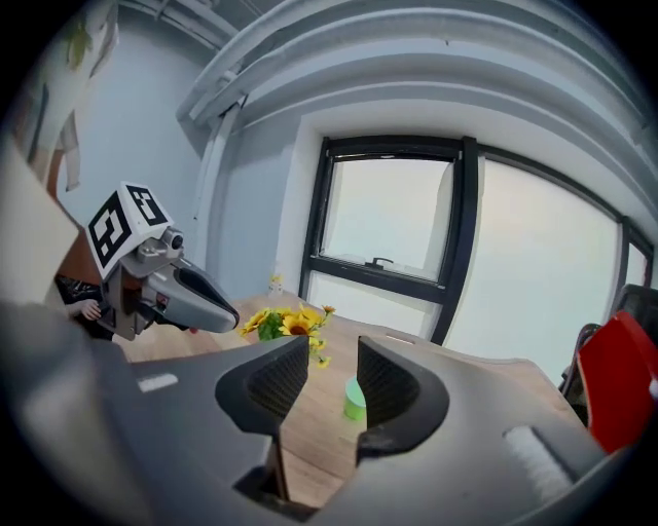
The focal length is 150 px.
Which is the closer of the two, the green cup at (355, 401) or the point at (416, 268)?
green cup at (355, 401)
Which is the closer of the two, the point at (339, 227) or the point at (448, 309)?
point at (448, 309)
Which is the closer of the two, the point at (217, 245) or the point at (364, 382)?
point at (364, 382)
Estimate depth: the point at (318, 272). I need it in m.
1.12
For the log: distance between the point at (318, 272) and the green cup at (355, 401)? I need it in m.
0.92
